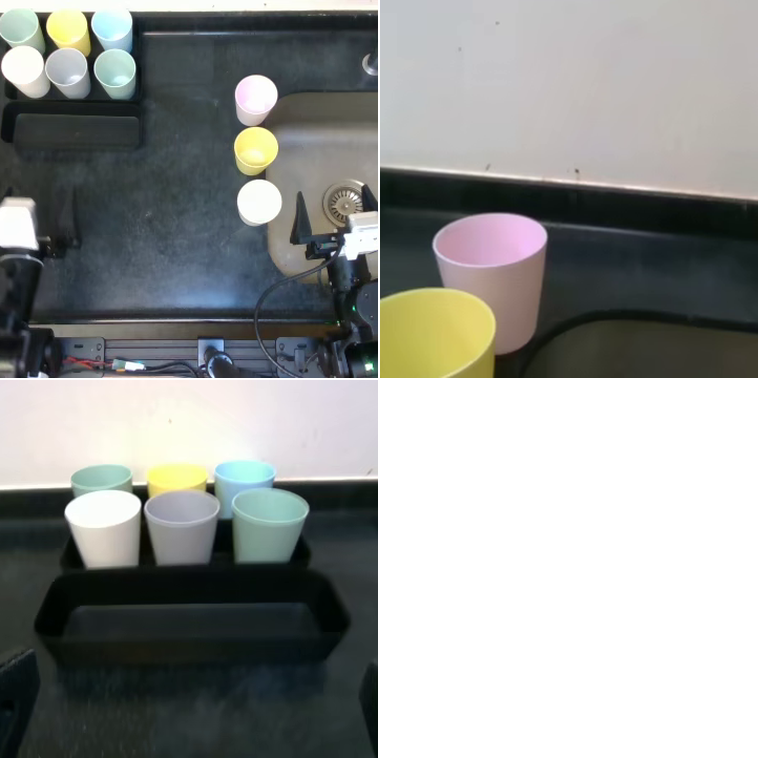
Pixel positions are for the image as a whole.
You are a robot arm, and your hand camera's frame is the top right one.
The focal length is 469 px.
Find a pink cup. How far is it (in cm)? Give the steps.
Pixel: (491, 276)
Opposite edges: (443, 283), (541, 283)
Size in the image = 541 - 443 = 98 px
Real size: about 6.4 cm
Depth = focal length * real size / size in the image = 469 * 6.4 / 98 = 30.6 cm
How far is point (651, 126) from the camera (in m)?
0.463
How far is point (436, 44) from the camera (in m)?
0.454
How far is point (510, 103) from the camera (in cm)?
47.0
